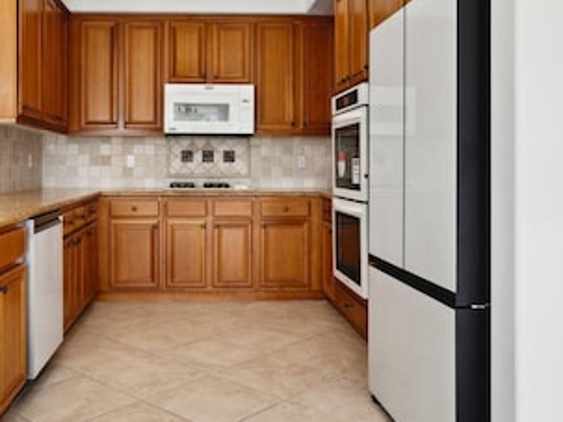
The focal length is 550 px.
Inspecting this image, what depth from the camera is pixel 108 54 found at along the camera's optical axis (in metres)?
4.34

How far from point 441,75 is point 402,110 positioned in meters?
0.28

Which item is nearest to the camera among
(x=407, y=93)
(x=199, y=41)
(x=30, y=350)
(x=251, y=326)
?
(x=407, y=93)

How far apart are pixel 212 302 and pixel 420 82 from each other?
281 centimetres

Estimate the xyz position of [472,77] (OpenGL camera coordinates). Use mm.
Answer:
(585, 427, -1797)

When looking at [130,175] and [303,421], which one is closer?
[303,421]

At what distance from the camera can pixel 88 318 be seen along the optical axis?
3746 mm

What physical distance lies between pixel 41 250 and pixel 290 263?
225cm

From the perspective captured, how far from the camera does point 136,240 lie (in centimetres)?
420

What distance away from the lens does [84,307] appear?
12.3 feet

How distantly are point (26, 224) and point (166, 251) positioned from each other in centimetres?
188

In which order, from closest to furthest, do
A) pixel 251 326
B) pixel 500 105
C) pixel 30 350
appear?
pixel 500 105 → pixel 30 350 → pixel 251 326

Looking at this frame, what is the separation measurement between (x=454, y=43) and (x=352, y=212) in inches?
59.8

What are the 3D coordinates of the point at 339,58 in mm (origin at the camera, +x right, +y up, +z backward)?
(383, 1086, -3891)

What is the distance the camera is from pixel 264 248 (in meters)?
4.39

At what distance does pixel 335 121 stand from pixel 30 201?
1.97m

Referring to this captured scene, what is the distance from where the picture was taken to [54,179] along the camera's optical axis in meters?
4.60

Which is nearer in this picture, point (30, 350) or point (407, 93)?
point (407, 93)

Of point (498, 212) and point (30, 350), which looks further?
point (30, 350)

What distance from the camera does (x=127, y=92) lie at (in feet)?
14.4

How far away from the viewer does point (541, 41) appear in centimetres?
165

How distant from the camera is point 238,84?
4523mm

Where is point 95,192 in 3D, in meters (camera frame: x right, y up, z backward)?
(-1.45, 0.15, -4.06)
